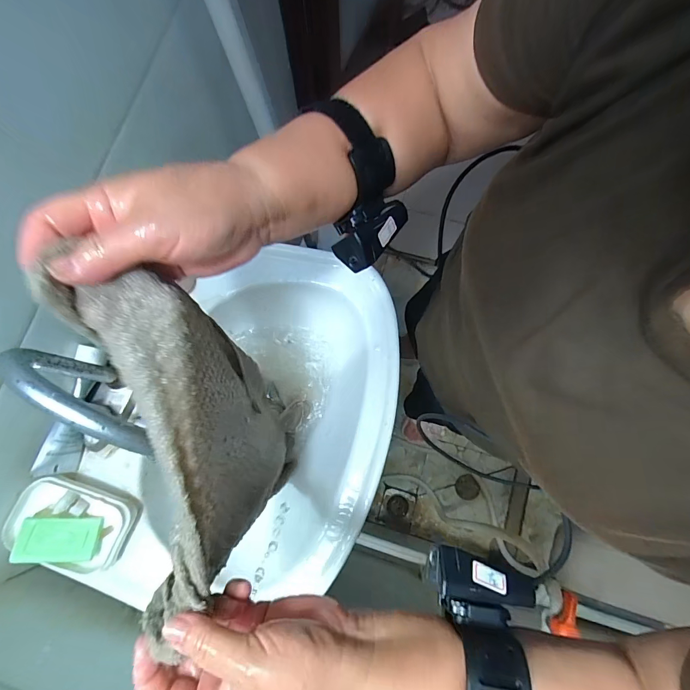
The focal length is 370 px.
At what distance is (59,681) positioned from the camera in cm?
33.5

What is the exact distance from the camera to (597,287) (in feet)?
0.596

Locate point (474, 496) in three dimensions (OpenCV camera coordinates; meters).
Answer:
(0.418, 0.489, 1.187)

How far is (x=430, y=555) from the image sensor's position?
0.267 meters

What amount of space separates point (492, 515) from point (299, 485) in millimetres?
915

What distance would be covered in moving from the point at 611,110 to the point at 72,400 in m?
0.340

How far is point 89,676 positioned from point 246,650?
285 mm

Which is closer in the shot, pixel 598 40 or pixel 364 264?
pixel 598 40

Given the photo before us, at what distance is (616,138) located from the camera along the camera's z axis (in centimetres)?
15.7

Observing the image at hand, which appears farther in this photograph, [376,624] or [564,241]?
[376,624]

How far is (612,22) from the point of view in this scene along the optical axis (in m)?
0.149

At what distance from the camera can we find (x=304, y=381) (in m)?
0.568

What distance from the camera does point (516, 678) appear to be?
8.13 inches

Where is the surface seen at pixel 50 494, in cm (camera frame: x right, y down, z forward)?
(-34.4, 17.4, 42.8)

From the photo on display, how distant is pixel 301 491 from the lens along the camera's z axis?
1.665ft

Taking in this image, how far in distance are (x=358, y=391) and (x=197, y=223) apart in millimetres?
372

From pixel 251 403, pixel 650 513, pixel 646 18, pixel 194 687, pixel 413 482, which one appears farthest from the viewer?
pixel 413 482

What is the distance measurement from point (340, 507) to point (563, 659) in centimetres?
28.4

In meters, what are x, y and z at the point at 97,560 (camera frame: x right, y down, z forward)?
(-0.280, 0.243, 0.416)

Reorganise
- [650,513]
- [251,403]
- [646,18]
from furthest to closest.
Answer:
1. [251,403]
2. [650,513]
3. [646,18]

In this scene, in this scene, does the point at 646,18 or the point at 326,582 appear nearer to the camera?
the point at 646,18

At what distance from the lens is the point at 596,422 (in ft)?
0.640

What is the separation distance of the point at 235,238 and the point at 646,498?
25.3 cm
